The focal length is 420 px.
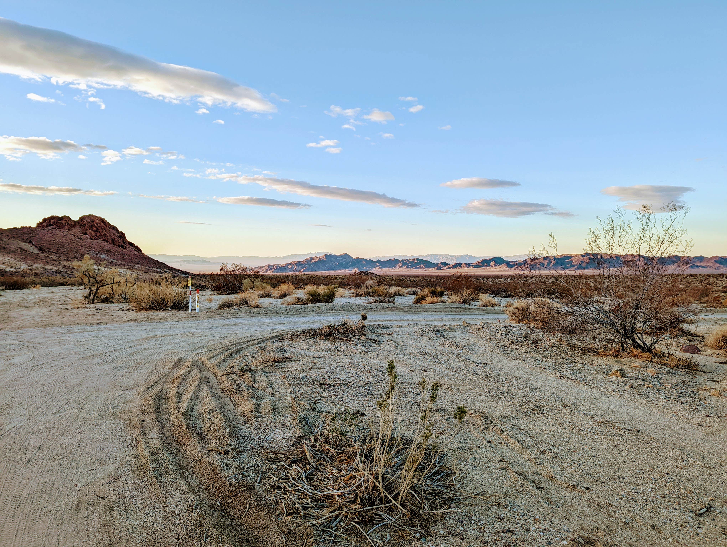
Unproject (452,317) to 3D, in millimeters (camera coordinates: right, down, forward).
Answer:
(3842, 1880, 17922)

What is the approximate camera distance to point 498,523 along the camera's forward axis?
10.5 ft

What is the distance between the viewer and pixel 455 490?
364 cm

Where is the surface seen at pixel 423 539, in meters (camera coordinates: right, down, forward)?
(0.44, 1.93, 3.01)

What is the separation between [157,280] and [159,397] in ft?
58.1

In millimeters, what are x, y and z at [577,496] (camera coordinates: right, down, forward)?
(1847, 1934, 3592)

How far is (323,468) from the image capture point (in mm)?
3771

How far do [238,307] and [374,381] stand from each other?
551 inches

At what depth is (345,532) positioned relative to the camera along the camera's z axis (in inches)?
121

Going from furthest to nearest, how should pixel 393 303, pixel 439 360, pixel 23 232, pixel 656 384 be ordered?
pixel 23 232, pixel 393 303, pixel 439 360, pixel 656 384

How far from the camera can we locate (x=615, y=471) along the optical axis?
4.05 metres

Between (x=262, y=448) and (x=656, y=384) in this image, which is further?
(x=656, y=384)

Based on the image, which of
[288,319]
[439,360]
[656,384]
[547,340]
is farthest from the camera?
[288,319]

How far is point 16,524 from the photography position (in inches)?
124

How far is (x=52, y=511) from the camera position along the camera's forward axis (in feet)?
10.8

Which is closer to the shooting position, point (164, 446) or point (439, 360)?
point (164, 446)

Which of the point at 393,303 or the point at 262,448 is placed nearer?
the point at 262,448

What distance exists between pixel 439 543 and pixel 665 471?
265 cm

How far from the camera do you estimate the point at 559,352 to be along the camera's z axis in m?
9.92

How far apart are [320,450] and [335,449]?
19cm

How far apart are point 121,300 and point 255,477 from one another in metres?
21.2

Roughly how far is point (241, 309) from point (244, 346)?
30.3 feet

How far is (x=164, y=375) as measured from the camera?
24.2 ft
